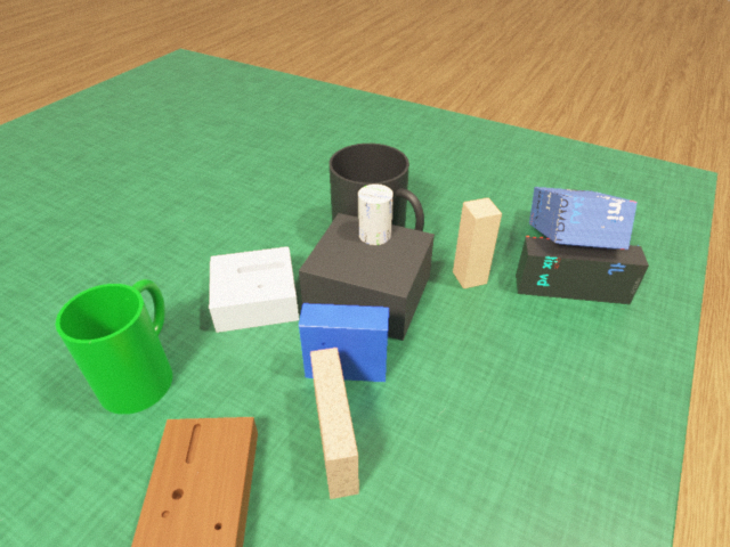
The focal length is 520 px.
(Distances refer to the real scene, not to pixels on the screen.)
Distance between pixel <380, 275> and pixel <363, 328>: 83 mm
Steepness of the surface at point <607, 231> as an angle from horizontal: 61 deg
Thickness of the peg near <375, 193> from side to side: 34 mm
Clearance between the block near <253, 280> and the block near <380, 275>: 6 mm
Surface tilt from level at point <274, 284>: 0 deg
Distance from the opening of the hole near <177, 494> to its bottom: 10 mm
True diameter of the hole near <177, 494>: 9 mm
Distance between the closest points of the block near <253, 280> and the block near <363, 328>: 51 mm
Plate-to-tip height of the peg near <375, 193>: 52 mm
